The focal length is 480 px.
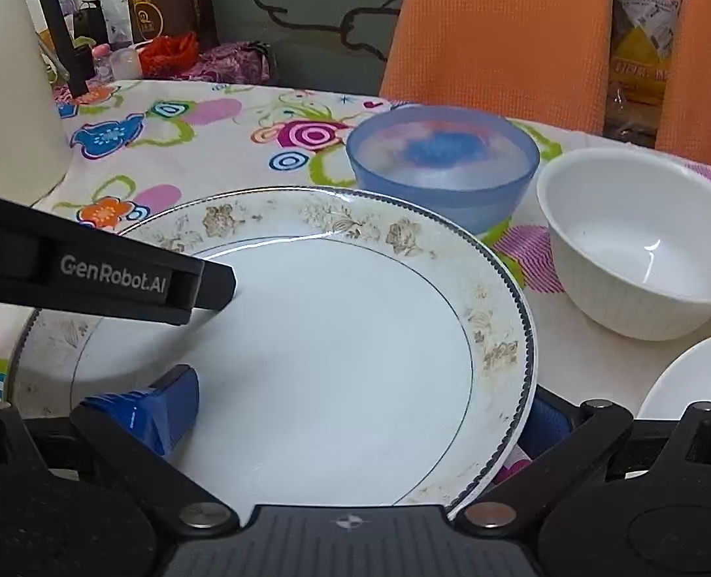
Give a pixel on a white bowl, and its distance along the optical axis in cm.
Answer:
(653,247), 22.4 cm

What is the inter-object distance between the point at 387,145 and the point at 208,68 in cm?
116.8

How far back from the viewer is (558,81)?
0.64 m

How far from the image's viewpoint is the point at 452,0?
2.205ft

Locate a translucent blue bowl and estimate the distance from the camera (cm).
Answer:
[444,168], 29.2 cm

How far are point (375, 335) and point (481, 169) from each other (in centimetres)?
16.3

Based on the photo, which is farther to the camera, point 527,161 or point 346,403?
point 527,161

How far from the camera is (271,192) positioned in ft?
0.64

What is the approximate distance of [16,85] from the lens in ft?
0.84

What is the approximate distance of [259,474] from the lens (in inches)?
5.06

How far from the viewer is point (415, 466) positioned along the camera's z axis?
0.12 metres

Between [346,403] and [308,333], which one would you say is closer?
[346,403]

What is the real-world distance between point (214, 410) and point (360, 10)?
1.39 m

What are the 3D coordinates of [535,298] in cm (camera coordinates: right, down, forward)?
(8.3, 0.5, 21.5)

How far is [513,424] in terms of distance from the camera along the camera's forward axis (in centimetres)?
10.6

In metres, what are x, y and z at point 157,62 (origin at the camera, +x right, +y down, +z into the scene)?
(-0.564, -0.632, 1.192)

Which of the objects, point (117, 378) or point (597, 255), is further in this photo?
point (597, 255)

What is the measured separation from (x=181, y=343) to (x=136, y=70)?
1.32 metres

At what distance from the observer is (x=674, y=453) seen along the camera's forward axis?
67mm
